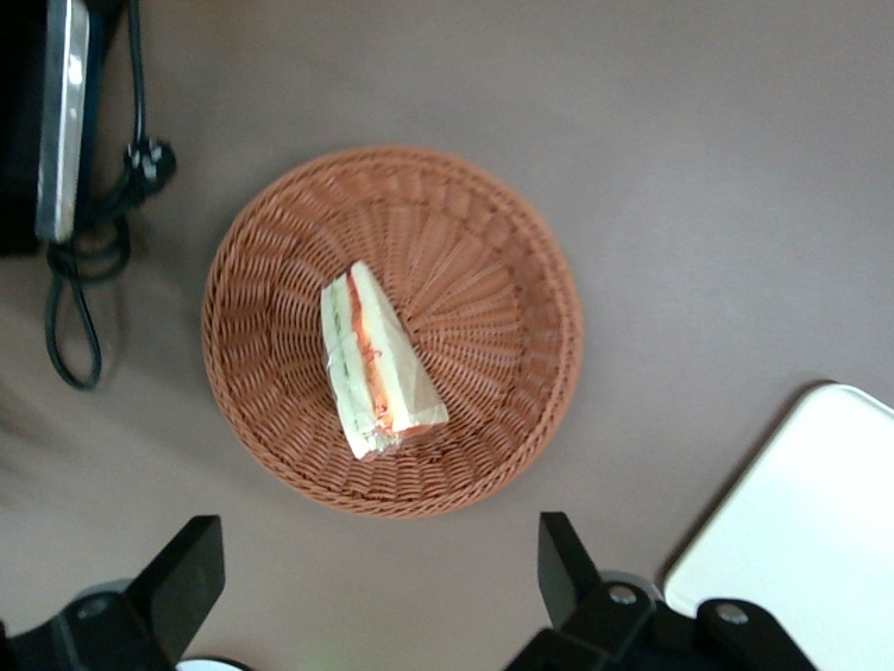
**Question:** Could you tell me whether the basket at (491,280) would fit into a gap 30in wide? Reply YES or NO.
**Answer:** YES

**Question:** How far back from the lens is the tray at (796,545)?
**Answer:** Estimated at 0.501m.

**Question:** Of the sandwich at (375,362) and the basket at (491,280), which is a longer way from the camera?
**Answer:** The basket lies farther out.

